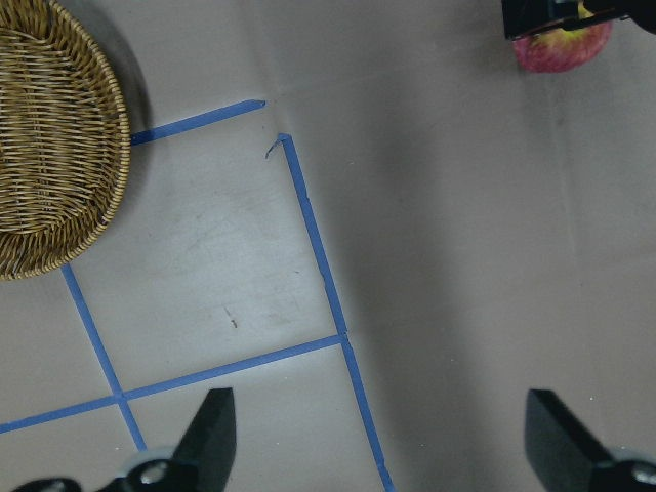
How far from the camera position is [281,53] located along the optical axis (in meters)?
0.41

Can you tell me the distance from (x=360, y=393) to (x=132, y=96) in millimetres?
352

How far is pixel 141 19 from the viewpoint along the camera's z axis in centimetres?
40.1

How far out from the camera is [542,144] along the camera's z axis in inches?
17.19

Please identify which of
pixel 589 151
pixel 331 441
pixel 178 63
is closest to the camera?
pixel 178 63

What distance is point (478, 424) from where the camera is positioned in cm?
49.8

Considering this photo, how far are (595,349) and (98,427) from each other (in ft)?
1.69

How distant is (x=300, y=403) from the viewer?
1.605ft

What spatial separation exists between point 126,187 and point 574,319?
1.466ft

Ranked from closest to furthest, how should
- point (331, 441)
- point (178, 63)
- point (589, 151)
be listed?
point (178, 63) < point (589, 151) < point (331, 441)

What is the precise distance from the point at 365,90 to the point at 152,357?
328mm

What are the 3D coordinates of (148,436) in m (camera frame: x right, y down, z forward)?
(-0.197, 0.199, 0.497)

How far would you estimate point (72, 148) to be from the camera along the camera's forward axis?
42.0 centimetres

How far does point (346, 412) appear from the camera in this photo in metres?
0.49

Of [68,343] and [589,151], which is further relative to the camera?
[68,343]

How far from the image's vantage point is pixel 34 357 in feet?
1.55

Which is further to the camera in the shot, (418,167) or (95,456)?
(95,456)

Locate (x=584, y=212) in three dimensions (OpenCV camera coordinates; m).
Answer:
(0.236, -0.031, 0.455)

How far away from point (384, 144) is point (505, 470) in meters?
0.37

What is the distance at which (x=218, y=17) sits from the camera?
40.2 cm

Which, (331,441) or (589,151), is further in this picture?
(331,441)

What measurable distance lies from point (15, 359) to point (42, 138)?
22.3cm

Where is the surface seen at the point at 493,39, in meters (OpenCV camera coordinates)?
(0.135, -0.177, 0.411)
